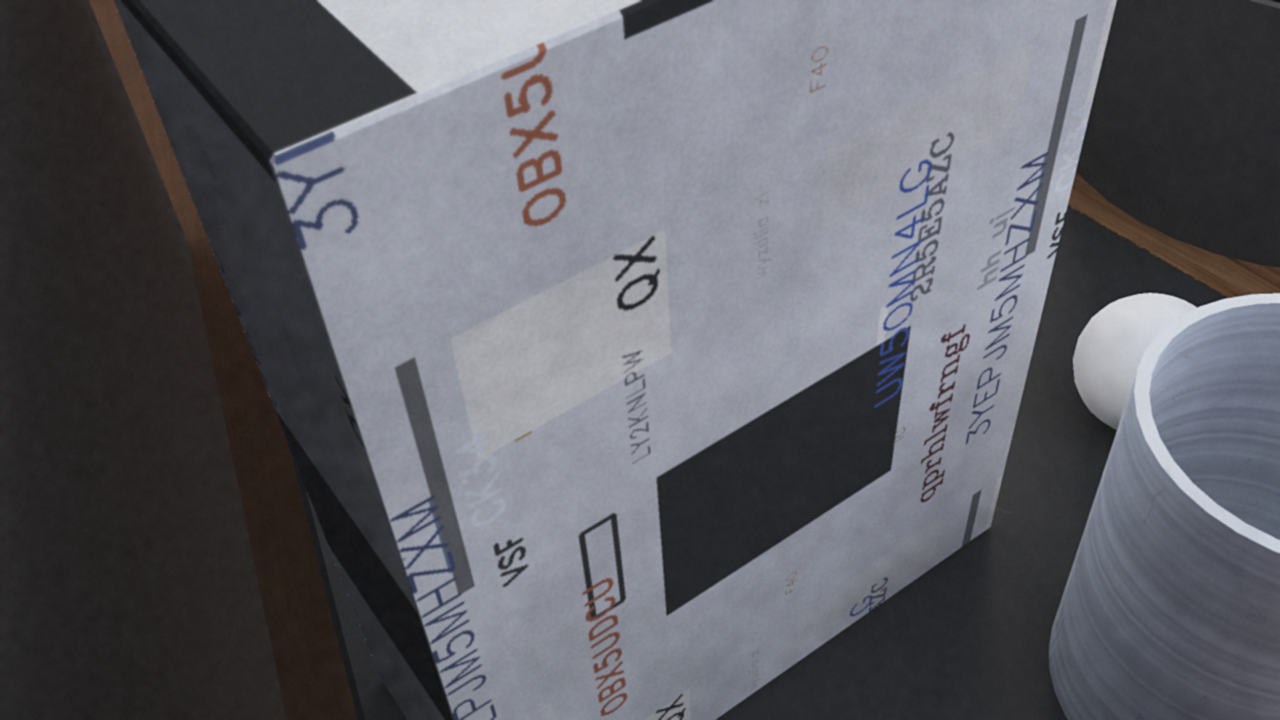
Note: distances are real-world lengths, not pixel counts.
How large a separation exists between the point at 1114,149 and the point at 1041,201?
19.9 centimetres

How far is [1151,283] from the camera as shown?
1.421 ft

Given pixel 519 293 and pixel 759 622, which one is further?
pixel 759 622

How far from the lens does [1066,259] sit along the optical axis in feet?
1.46

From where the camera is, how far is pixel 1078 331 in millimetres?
419

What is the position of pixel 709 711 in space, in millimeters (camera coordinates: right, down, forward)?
(18, 90, 324)

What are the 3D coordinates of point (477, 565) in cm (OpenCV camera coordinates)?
(-2.9, 3.7, 22.7)

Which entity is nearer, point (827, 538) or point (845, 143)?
point (845, 143)

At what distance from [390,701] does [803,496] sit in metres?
0.13

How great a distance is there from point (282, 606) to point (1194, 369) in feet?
3.43

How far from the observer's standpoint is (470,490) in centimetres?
21.3

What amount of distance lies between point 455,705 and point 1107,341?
220 millimetres

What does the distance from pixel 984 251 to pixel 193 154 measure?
0.16m

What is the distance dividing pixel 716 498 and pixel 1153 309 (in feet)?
0.56

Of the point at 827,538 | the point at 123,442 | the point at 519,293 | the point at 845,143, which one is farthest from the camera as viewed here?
the point at 123,442

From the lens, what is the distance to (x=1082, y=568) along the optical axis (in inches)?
11.93

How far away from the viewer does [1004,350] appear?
0.30 meters

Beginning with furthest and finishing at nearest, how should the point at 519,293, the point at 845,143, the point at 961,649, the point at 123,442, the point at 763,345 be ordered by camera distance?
the point at 123,442, the point at 961,649, the point at 763,345, the point at 845,143, the point at 519,293

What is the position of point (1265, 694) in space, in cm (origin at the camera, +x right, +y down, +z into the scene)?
(13.1, 7.0, 26.5)

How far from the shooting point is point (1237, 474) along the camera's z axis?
32.3 centimetres

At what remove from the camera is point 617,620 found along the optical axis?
26.8 centimetres

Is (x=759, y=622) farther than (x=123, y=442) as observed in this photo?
No

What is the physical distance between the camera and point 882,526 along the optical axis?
321 millimetres
